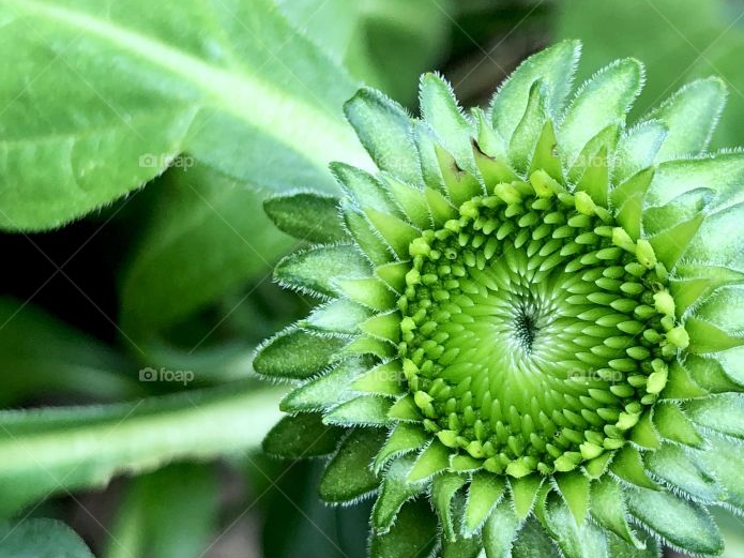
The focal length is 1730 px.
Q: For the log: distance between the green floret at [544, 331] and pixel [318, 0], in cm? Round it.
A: 6 centimeters
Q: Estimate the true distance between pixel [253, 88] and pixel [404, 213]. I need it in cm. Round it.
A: 3 centimeters
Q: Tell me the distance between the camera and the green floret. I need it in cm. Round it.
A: 13 centimeters
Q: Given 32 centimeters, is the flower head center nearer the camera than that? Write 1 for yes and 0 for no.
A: 1
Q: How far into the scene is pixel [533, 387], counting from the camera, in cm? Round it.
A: 12 centimeters
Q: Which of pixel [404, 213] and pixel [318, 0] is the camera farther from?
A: Pixel [318, 0]
